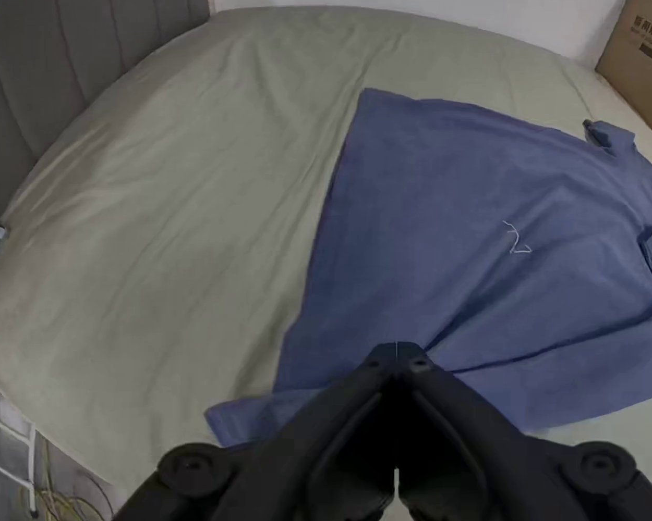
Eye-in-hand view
Input: What is the distance between the camera and the spot at (336,27)?
a) 58.3 centimeters b) 83.0 centimeters
Output: a) 58.3 centimeters
Input: depth of the spot at (156,161)
a) 32.6 centimeters b) 296.9 centimeters c) 142.2 centimeters d) 68.1 centimeters
Output: a) 32.6 centimeters
Input: Which one is closer to the lens, the spot at (216,69) or the spot at (246,425), in this image?
a) the spot at (246,425) b) the spot at (216,69)
Output: a) the spot at (246,425)
Input: What depth does the camera see the spot at (600,325) at?
a) 18.9 centimeters b) 9.5 centimeters
Output: a) 18.9 centimeters
Input: the spot at (239,326) or the spot at (457,369) nearer to camera
a) the spot at (239,326) b) the spot at (457,369)
Output: b) the spot at (457,369)
Input: What's the distance between the spot at (600,325) and the spot at (239,326)?
a) 31.5 centimeters b) 19.0 centimeters
Output: a) 31.5 centimeters
Input: How far are the spot at (336,27) and the spot at (156,161) from each other?
a) 56.5 centimeters b) 102.1 centimeters c) 17.3 centimeters d) 31.2 centimeters
Output: a) 56.5 centimeters
